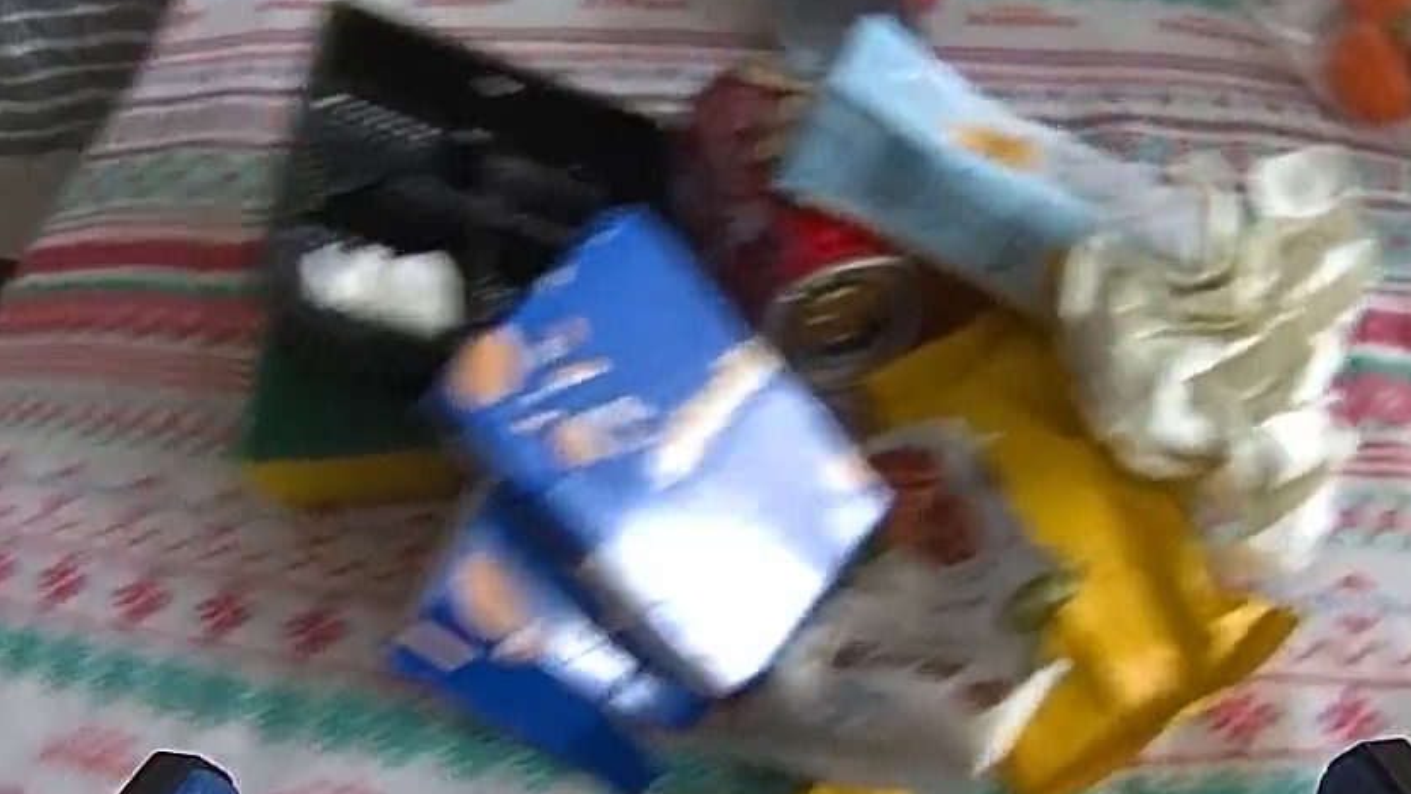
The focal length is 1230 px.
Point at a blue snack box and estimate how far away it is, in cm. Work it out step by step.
Position in the image: (685, 485)
Edges: (525, 298), (803, 618)
Apparent size = √((803 - 525)² + (618 - 298)²) = 424 px
Physical size ≈ 9.0 cm
Depth = focal length × physical size / apparent size = 1230 × 9.0 / 424 = 26.1 cm
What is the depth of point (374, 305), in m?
0.274
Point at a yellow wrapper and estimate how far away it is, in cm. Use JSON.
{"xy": [1148, 638], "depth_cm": 26.5}
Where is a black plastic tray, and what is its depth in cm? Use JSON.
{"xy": [422, 147], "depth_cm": 32.9}
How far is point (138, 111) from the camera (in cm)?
43.0
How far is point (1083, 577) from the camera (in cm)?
26.9
